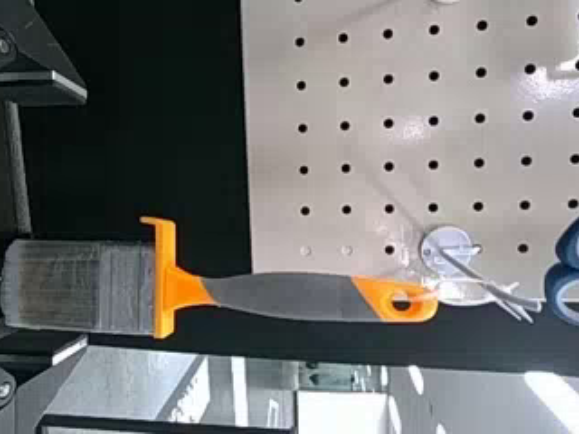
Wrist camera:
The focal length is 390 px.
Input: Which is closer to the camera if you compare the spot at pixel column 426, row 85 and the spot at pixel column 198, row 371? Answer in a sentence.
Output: The spot at pixel column 426, row 85 and the spot at pixel column 198, row 371 differ in depth, and the closer of them is the spot at pixel column 426, row 85.
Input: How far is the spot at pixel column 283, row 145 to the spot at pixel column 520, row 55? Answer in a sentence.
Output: The straight-line distance between the spot at pixel column 283, row 145 and the spot at pixel column 520, row 55 is 6.4 inches.
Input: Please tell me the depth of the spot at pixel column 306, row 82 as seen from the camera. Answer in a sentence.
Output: The camera is separated from the spot at pixel column 306, row 82 by 10.6 inches.
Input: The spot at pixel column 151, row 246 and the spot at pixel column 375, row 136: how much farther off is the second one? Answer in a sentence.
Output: The spot at pixel column 375, row 136 is farther from the camera than the spot at pixel column 151, row 246 by 2.5 inches.
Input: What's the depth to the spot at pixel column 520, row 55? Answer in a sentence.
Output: By my estimate, the spot at pixel column 520, row 55 is 10.3 inches from the camera.
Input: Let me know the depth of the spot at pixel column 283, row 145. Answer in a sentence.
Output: By my estimate, the spot at pixel column 283, row 145 is 10.9 inches from the camera.
